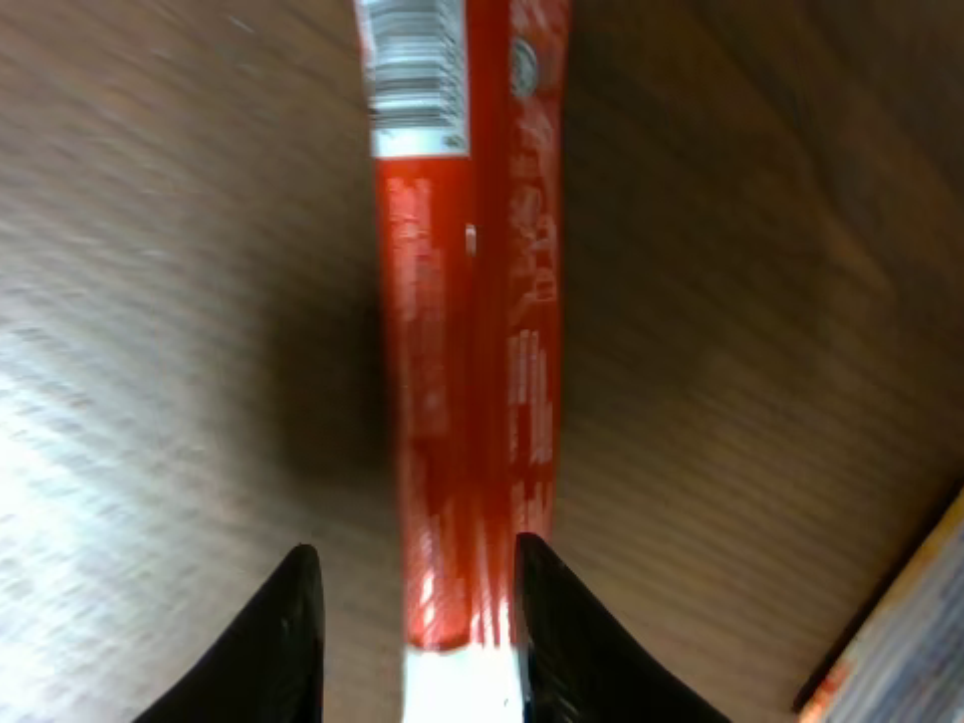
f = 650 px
To get my fingers lined up with the slim red packet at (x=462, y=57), which way and how far do I move sideways in centimeters? Leave out the unit. Count right as positive.

0.9

How far does the hand need to go straight ahead to be even with the slim red packet in centimeters? Leave out the unit.

2.8

For alignment with the slim red packet, how much vertical motion in the tool frame does the gripper need in centimeters? Leave out the unit. Positive means up.

7.2

